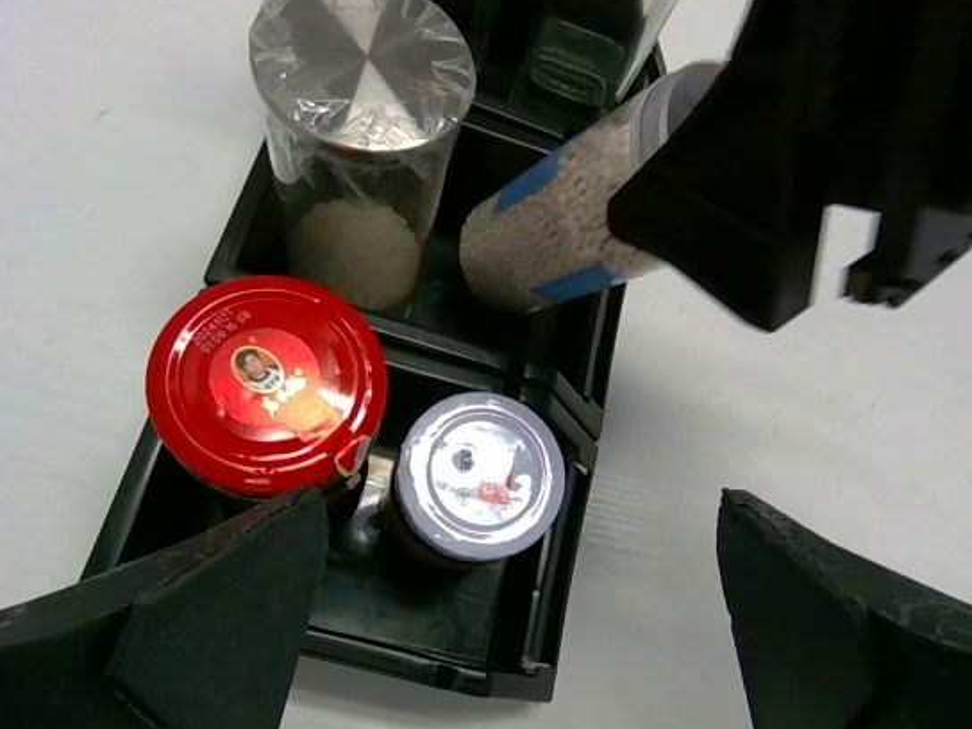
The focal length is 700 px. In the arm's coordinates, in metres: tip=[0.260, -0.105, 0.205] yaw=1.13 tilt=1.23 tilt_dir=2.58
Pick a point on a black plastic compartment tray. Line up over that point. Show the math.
Black plastic compartment tray: pixel (433, 661)
Going straight down, the gripper lands at: (398, 588)
Error right in the picture ≈ 0.004 m
Error up in the picture ≈ -0.032 m
Picture right, in the arm's axes = (cos(yaw), sin(yaw)) = (cos(1.13), sin(1.13)) = (0.427, 0.904)
Picture up, in the arm's axes = (-sin(yaw), cos(yaw)) = (-0.904, 0.427)
Move = error right * picture right + error up * picture up = 0.004 * (0.427, 0.904) + (-0.032) * (-0.904, 0.427) = (0.031, -0.010) m
Target = tip + move = (0.260, -0.105) + (0.031, -0.010) = (0.291, -0.115) m
Distance to move = sqrt(0.031^2 + (-0.010)^2) = 0.033 m
Lined up before moving (within 0.02 m)? 0.033 >= 0.02, so no
